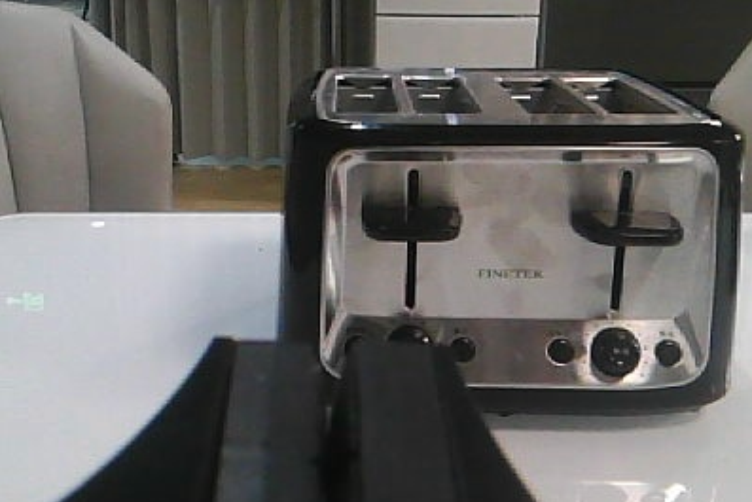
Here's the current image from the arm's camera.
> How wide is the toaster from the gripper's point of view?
24.8 cm.
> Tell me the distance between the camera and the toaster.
51.3 cm.
